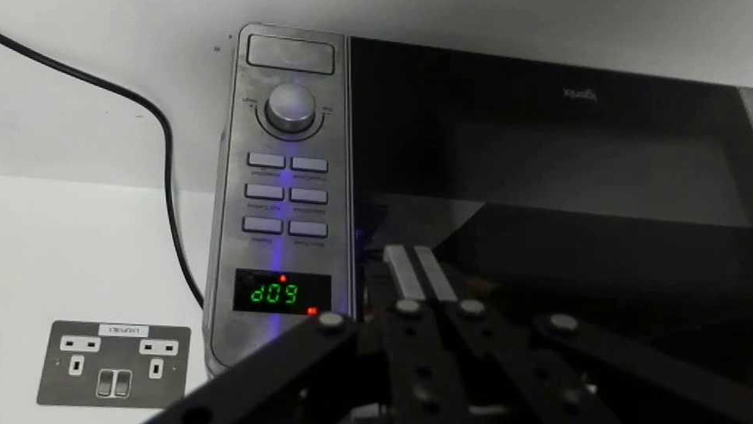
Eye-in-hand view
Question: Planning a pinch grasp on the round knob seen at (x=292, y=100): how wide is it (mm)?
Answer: 31 millimeters.

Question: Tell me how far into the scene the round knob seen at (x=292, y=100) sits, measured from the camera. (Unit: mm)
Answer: 339 millimeters.

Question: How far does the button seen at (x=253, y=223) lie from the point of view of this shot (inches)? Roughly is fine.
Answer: 12 inches.

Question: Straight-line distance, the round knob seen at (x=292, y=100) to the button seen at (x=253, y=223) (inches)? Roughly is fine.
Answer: 3 inches.

